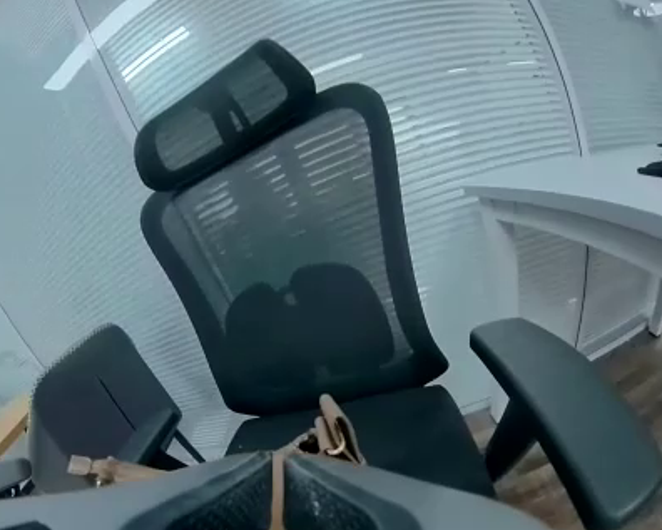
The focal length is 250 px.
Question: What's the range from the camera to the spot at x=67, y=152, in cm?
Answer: Maybe 48.6 cm.

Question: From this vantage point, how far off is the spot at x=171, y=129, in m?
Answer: Roughly 0.425 m from the viewpoint.

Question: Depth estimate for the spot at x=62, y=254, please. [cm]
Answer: The depth is 55.5 cm.

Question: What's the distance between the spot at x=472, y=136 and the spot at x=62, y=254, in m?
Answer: Somewhere around 1.199 m.

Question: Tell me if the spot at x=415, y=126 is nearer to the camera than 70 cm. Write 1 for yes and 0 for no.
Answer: 1

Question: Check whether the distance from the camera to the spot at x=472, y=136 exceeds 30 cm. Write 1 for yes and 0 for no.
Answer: 1

